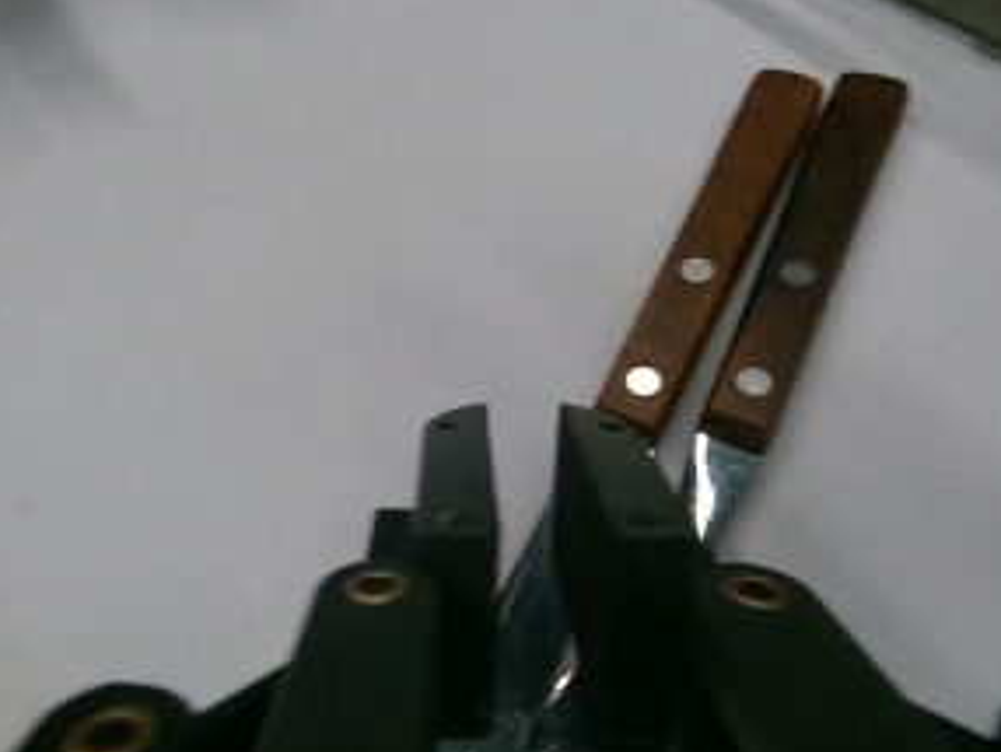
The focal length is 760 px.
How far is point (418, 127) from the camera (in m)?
0.20
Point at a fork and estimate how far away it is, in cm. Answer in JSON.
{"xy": [684, 295], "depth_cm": 14.8}
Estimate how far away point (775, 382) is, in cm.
13.7
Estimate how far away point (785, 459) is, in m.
0.14
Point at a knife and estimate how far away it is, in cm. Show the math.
Location: (796, 288)
Edges: (750, 291), (816, 316)
Size in the image = sqrt((816 - 750)^2 + (316 - 291)^2) = 71 px
Physical size: about 1.3 cm
Distance = focal length * physical size / size in the image = 760 * 1.3 / 71 = 13.9 cm
